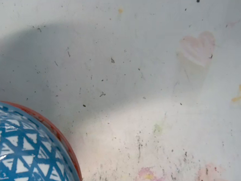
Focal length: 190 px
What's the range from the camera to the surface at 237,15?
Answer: About 9.2 in
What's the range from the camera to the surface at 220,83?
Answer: About 8.8 in
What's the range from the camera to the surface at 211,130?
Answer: About 8.5 in
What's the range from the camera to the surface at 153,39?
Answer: About 8.0 in
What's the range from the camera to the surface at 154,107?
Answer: About 7.8 in
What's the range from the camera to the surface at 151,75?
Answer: About 7.9 in
